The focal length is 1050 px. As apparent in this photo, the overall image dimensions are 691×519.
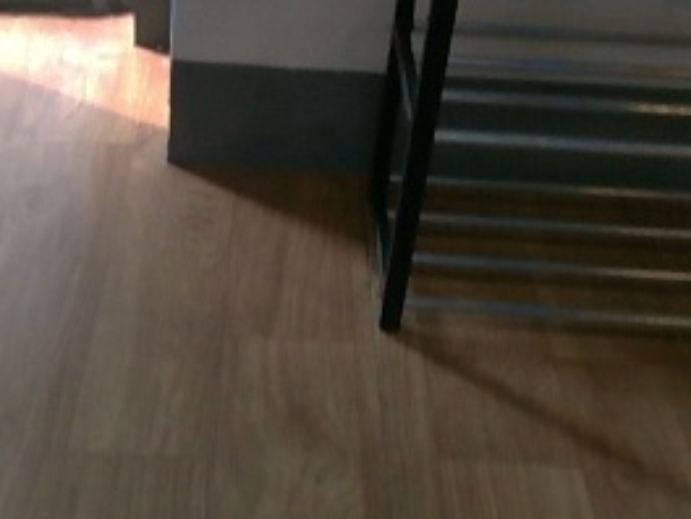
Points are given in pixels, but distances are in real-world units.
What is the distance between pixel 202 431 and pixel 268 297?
15.6cm

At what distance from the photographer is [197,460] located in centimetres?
73.5

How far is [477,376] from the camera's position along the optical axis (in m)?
0.829

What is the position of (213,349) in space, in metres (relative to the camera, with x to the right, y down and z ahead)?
(-0.104, 0.070, 0.819)

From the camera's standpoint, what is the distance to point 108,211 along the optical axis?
95.9cm

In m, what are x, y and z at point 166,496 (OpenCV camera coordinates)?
(-0.122, 0.159, 0.708)

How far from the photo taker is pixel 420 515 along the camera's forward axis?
2.375ft

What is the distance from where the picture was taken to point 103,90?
1.163 meters

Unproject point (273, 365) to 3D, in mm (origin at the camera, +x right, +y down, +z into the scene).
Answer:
(-57, 81, 813)

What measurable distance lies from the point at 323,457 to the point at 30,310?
27.0cm

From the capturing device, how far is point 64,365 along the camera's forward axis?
0.787m

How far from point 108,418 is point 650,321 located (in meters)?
0.436

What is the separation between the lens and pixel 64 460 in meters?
0.719

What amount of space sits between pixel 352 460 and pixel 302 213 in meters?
0.299

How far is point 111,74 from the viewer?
119.5cm

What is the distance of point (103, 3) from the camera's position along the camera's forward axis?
133.9 cm
